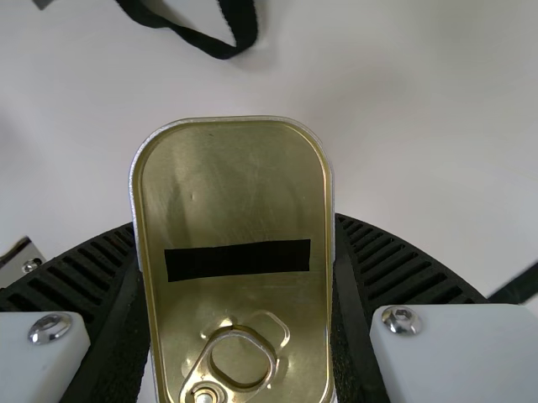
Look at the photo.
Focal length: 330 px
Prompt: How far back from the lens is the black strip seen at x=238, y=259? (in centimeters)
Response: 9.2

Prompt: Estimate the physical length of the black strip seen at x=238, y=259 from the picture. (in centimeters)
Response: 4.0

